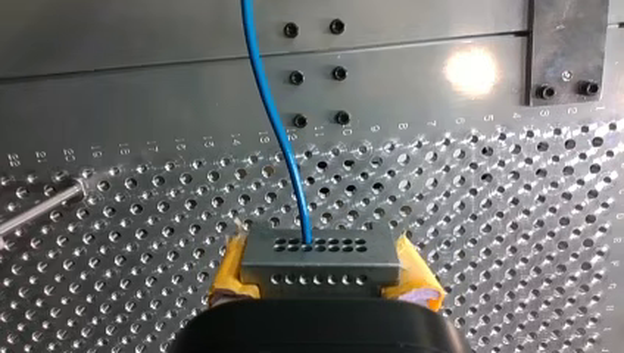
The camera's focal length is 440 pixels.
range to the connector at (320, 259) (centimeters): 11
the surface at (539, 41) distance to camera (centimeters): 30
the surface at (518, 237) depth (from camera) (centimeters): 34
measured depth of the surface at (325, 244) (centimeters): 12
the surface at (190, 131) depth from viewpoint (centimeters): 32
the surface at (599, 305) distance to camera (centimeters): 36
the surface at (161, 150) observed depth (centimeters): 32
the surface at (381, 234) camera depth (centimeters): 12
